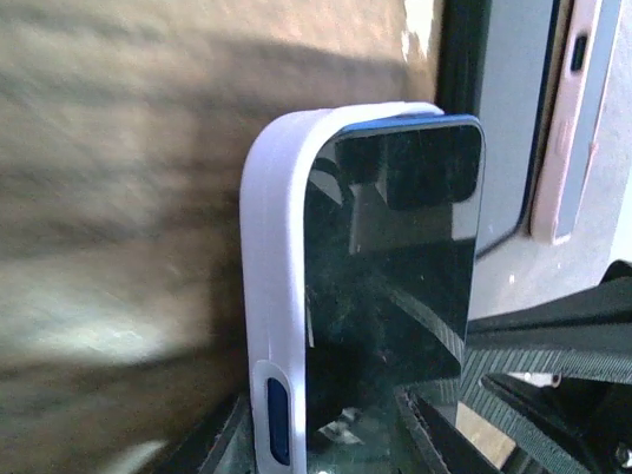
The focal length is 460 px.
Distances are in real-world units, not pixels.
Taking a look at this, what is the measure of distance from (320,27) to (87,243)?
0.061 metres

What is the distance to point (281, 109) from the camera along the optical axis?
0.089 meters

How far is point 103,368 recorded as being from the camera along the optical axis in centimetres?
7.0

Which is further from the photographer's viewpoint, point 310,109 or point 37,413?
point 310,109

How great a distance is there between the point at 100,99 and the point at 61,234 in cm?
1.9

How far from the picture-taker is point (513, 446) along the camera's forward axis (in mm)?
349

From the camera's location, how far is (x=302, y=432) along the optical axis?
0.097m

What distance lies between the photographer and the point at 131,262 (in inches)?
2.78

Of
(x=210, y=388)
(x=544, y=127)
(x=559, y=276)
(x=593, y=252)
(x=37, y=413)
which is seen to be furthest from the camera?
(x=593, y=252)

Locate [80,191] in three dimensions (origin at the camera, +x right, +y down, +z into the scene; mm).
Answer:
(-32, -6, 63)

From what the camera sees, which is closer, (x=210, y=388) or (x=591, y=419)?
(x=210, y=388)

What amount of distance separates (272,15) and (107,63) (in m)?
0.033

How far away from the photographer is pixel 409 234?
0.357 ft

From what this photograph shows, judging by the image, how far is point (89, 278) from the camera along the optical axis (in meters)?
0.066

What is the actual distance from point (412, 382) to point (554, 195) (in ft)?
0.538

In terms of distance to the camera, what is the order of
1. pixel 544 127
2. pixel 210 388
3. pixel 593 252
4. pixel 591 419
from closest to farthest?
1. pixel 210 388
2. pixel 591 419
3. pixel 544 127
4. pixel 593 252

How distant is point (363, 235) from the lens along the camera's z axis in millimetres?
99

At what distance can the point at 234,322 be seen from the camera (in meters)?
0.090

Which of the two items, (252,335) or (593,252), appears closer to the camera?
(252,335)

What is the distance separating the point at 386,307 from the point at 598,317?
84mm

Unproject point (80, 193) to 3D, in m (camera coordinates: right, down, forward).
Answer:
(-0.032, -0.006, 0.063)

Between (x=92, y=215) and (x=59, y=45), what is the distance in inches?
0.86

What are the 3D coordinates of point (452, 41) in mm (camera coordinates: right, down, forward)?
(38, -55, 131)
